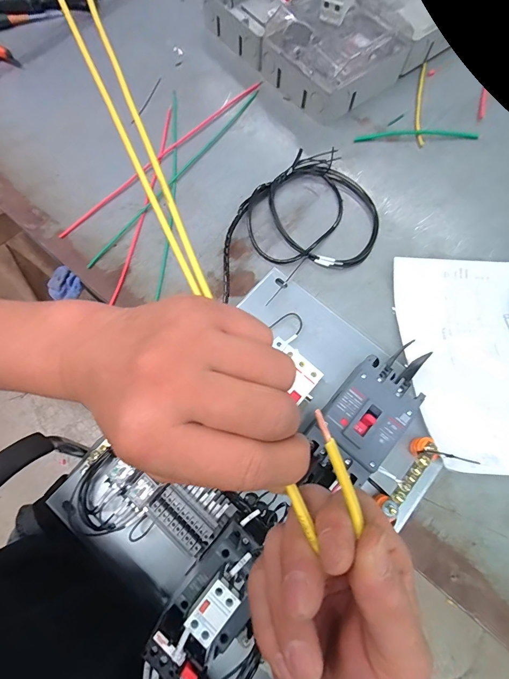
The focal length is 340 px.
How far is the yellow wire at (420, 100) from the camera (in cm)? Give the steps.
Endpoints: (423, 63), (419, 148)
Actual span: about 15.5 cm
Span in pixels = sqrt((423 - 419)^2 + (148 - 63)^2) = 85 px
Distance = focal length * actual span / span in pixels = 340 * 15.5 / 85 = 62.0 cm
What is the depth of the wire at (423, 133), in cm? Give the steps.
Endpoints: (355, 137), (477, 134)
Actual span: about 21.6 cm
Span in pixels = sqrt((477 - 355)^2 + (137 - 134)^2) = 122 px
Distance = focal length * actual span / span in pixels = 340 * 21.6 / 122 = 60.2 cm
